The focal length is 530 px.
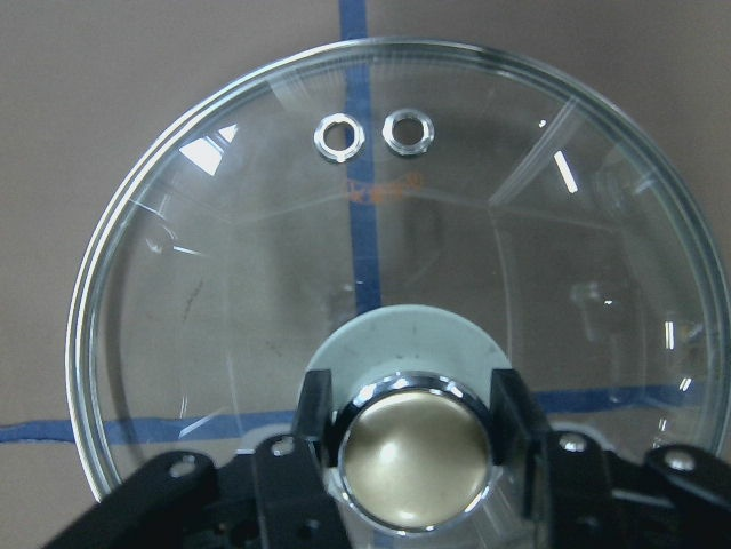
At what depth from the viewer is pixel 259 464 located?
104mm

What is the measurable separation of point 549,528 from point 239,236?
0.157 metres

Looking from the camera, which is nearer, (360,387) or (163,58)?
(360,387)

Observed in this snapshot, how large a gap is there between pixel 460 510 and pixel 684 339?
0.428 ft

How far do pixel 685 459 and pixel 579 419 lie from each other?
113 millimetres

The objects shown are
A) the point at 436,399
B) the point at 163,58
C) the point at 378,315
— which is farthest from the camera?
the point at 163,58

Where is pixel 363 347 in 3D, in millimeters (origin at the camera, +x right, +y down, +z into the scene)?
(-1, 20, 153)

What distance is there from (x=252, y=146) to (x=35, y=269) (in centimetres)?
9.8

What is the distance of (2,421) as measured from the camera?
0.212 meters

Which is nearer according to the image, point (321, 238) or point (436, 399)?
point (436, 399)

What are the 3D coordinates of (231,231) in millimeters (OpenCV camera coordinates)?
(-54, -18, 208)

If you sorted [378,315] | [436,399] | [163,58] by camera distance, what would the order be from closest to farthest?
[436,399]
[378,315]
[163,58]

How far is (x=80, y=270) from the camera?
7.78 inches

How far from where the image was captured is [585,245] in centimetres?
20.9

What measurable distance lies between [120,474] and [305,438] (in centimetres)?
12.6

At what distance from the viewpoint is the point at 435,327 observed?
0.155 metres

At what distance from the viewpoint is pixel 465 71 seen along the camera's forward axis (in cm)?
20.4

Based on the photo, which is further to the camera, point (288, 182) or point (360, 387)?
point (288, 182)

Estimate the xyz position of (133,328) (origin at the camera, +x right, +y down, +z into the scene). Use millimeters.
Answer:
(-93, 21, 209)

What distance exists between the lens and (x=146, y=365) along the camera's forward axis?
8.26 inches

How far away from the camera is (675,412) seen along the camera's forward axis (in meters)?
0.212

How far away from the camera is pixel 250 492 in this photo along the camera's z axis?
0.108 m

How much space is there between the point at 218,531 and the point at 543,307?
150mm
